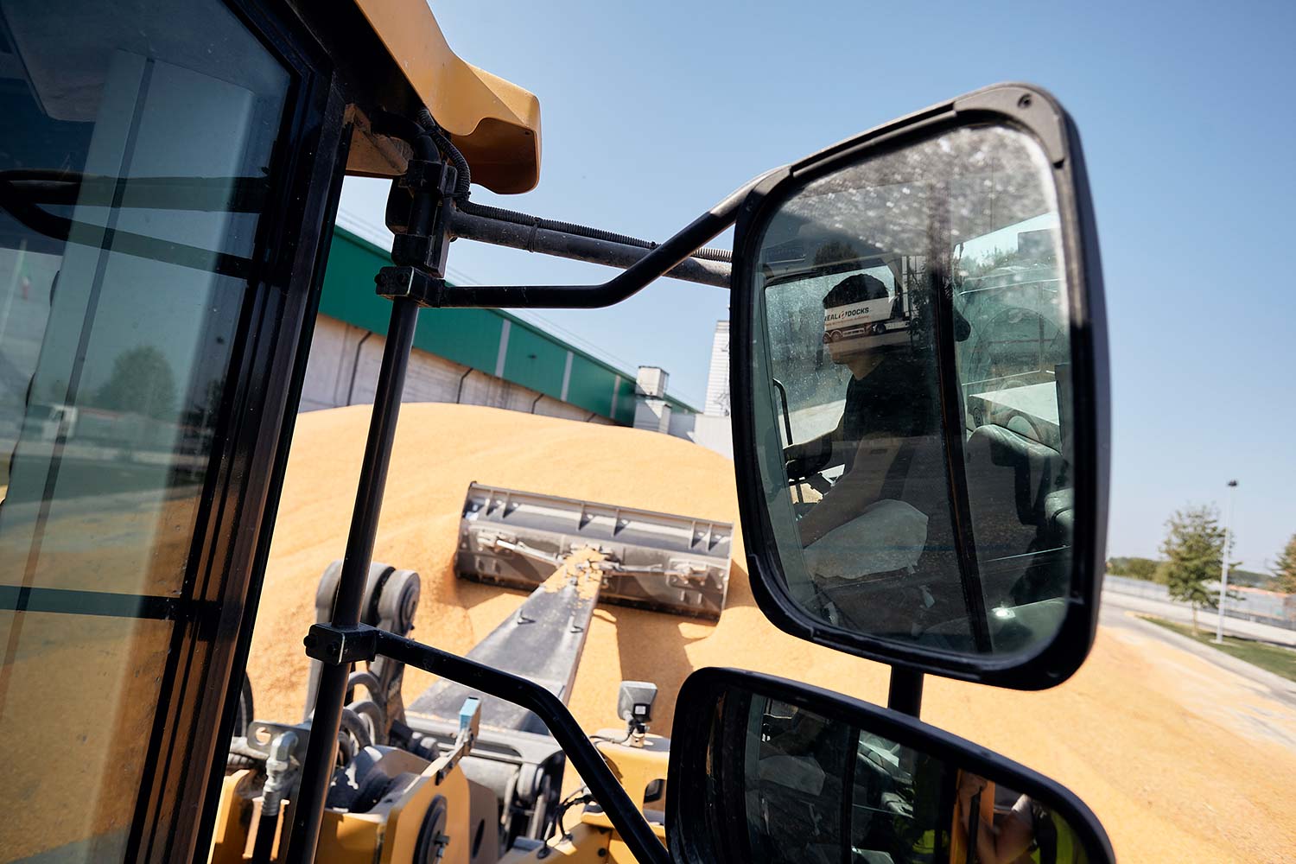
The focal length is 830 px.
Wider than 10 cm? I mean the black mirror frame at (1083, 354).
Yes

Do you know how wide the mirror housing at (948, 390) is? Use a full sentence.
To fit around the mirror housing at (948, 390), the fingers should spread 28.0 cm.

How much length does the mirror glass at (919, 394) have? Use a full sentence.
Lengthwise, the mirror glass at (919, 394) comes in at around 39.1 cm.

If I set the black mirror frame at (1083, 354) beside the mirror housing at (948, 390), which one is bigger? Use a full sentence.
Between the mirror housing at (948, 390) and the black mirror frame at (1083, 354), the bigger item is the mirror housing.

Compare the black mirror frame at (1083, 354) with the mirror housing at (948, 390): which one is closer to the camera? Use a full sentence.
Of the black mirror frame at (1083, 354) and the mirror housing at (948, 390), the camera is closer to the black mirror frame.

Looking at the mirror glass at (919, 394), how wide is it? Use a full sentence.
From the image, the width of the mirror glass at (919, 394) is estimated at 24.3 cm.

